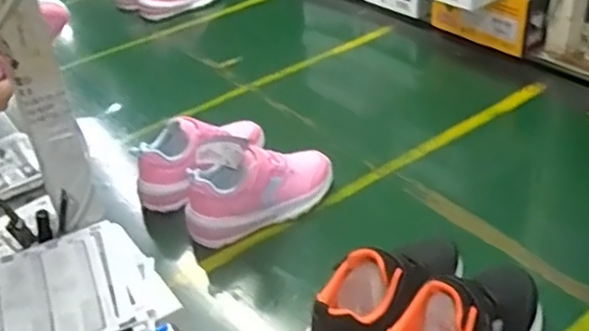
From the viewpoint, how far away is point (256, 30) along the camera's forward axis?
154.5cm

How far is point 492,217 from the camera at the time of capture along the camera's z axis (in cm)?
130.2

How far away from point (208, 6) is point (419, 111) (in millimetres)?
536

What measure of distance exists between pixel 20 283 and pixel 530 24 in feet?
2.959

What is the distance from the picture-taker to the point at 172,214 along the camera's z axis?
93.5cm

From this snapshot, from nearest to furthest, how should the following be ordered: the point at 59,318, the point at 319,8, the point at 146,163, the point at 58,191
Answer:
the point at 59,318 < the point at 58,191 < the point at 146,163 < the point at 319,8

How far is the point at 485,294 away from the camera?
654 mm

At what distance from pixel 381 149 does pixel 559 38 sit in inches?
13.73

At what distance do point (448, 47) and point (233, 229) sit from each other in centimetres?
62.2

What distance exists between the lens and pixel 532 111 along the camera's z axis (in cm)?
119.5

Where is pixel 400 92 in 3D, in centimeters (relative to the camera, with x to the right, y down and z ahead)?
(21.5, -14.9, 138.9)

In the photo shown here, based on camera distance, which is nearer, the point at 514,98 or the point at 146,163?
the point at 146,163

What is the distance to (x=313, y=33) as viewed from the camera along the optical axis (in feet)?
5.055

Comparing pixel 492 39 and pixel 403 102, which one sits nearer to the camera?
pixel 492 39

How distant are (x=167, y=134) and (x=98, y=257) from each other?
31.4 centimetres

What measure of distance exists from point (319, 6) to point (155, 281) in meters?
0.999

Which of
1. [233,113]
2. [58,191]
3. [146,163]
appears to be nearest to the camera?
[58,191]

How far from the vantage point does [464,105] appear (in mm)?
1269

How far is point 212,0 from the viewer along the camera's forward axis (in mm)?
1546

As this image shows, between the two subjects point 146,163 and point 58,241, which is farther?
point 146,163

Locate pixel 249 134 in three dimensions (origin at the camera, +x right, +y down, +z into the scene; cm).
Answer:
(-6.6, -4.6, 100.0)

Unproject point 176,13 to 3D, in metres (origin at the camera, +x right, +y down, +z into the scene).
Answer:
(-0.261, -0.336, 1.493)

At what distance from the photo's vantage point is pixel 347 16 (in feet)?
4.827
